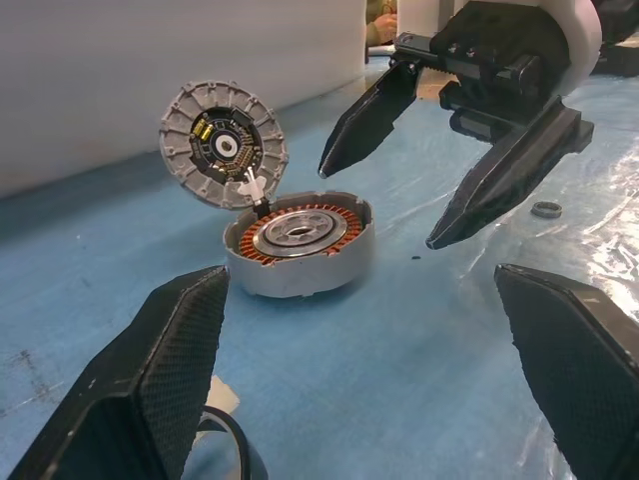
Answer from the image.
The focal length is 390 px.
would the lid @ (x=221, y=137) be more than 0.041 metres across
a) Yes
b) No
a
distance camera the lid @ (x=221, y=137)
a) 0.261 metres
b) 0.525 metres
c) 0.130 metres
a
